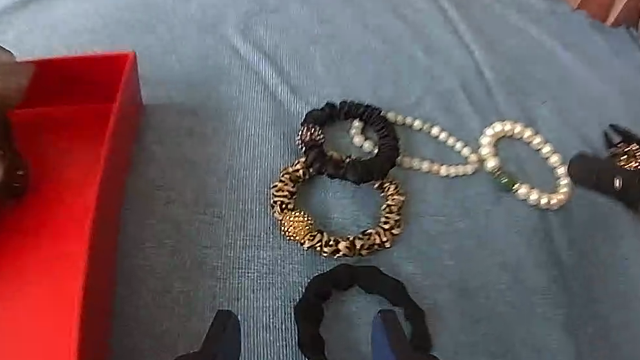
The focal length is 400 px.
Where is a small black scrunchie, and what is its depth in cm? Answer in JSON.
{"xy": [326, 162], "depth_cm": 17.9}
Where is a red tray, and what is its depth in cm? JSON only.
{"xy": [22, 305], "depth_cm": 12.6}
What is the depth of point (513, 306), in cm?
17.2
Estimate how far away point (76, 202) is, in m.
0.153
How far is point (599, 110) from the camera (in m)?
0.277
